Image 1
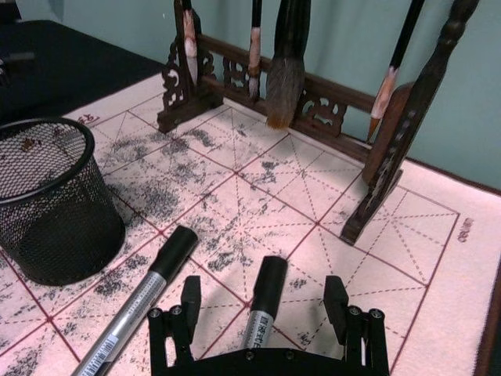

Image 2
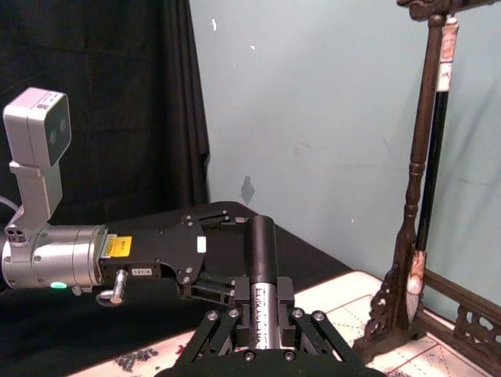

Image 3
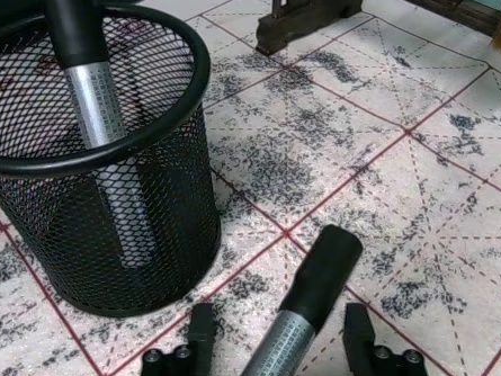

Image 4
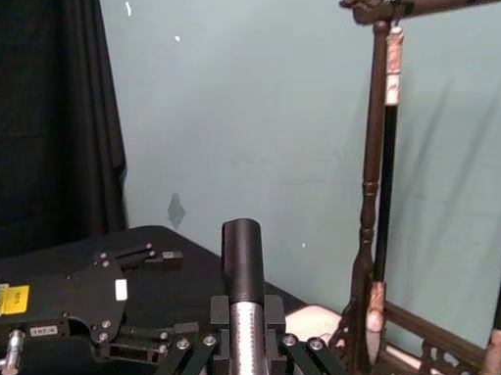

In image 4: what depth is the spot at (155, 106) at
30 inches.
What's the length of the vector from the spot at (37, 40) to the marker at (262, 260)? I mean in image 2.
32 inches.
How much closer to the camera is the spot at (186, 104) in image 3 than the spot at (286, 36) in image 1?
4 inches.
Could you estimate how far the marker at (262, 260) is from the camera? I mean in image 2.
6 inches.
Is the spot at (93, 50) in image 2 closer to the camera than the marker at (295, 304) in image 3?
No.
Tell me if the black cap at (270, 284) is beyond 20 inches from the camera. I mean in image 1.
No.
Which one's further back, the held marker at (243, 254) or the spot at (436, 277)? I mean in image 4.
The spot at (436, 277).
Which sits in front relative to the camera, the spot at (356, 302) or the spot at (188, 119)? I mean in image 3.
The spot at (188, 119).
